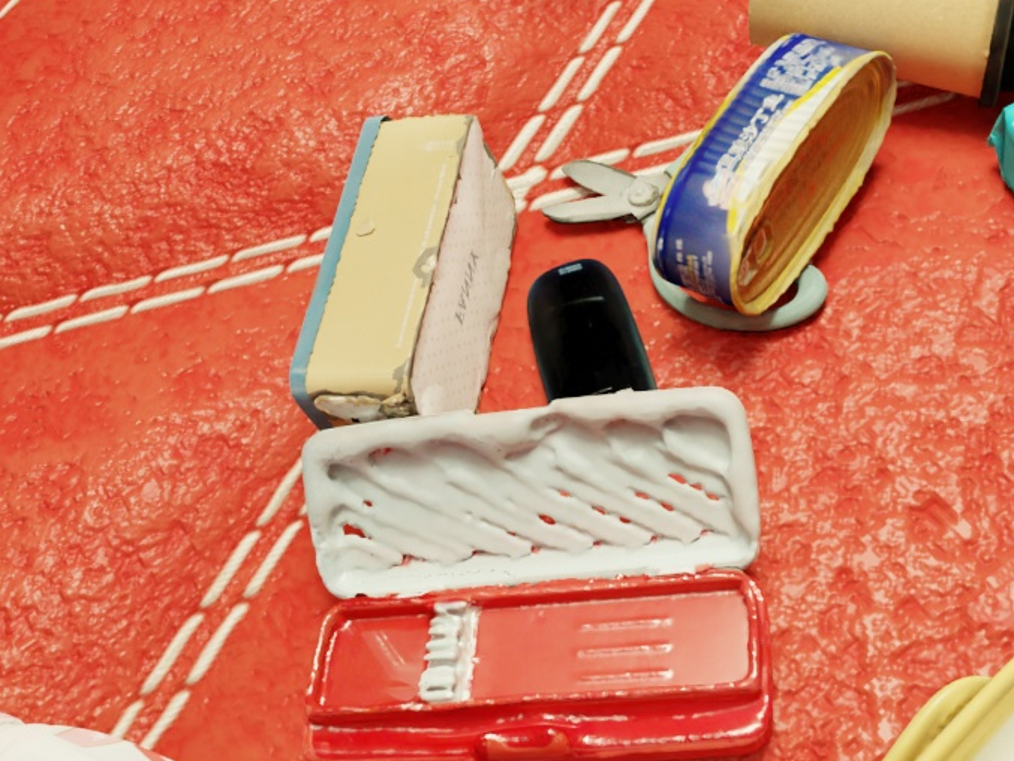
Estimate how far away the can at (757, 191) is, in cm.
64.1
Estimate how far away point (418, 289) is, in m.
0.64
